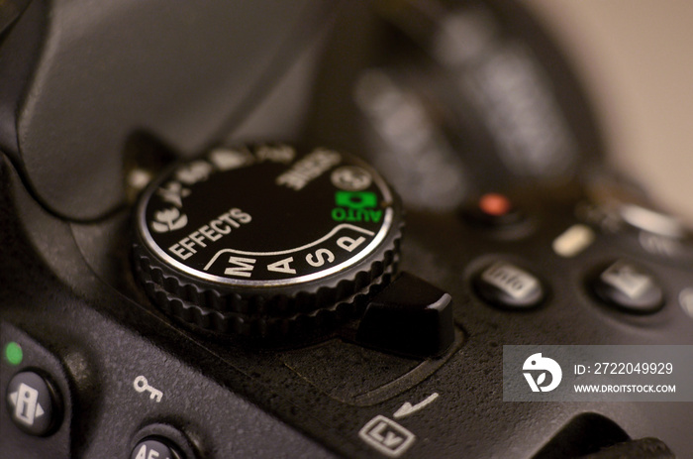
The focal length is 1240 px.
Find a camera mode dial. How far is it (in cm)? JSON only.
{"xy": [266, 240], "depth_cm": 10.4}
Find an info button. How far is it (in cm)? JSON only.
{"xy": [509, 286], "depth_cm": 11.0}
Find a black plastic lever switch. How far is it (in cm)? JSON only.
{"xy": [409, 319], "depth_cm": 10.1}
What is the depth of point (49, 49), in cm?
10.5
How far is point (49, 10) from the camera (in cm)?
10.5
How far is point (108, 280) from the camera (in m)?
0.107
